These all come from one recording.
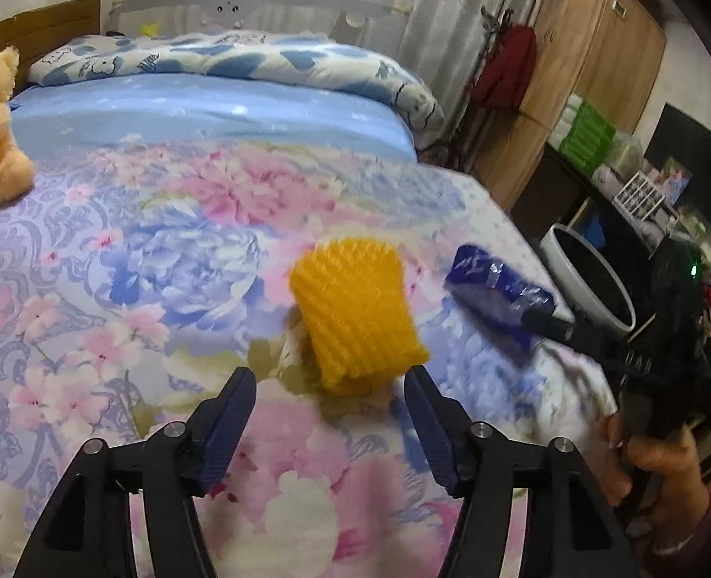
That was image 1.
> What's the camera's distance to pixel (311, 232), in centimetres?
24.3 cm
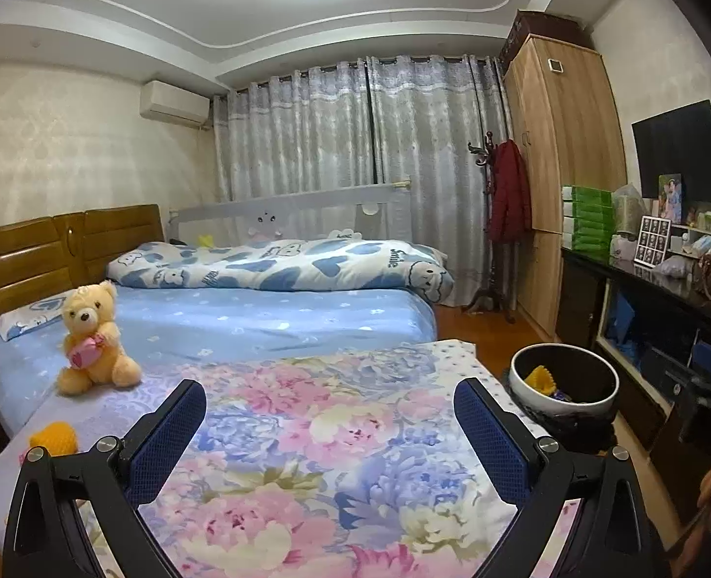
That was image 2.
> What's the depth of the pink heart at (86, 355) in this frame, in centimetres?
36.8 cm
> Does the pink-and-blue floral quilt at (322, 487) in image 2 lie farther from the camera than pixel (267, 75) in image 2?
Nope
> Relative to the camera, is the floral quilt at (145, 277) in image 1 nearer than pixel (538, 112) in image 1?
Yep
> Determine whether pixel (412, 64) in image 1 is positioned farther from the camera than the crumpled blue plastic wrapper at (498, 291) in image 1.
Yep
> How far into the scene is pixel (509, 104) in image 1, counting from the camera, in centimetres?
149.4 cm
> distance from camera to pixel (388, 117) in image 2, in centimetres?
221.0 cm
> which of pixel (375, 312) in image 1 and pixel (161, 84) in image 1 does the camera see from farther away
Pixel (161, 84) in image 1
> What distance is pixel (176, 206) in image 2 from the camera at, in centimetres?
233.5 cm
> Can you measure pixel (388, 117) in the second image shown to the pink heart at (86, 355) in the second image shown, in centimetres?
252.0 cm
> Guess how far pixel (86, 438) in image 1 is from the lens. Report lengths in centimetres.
9.3 cm
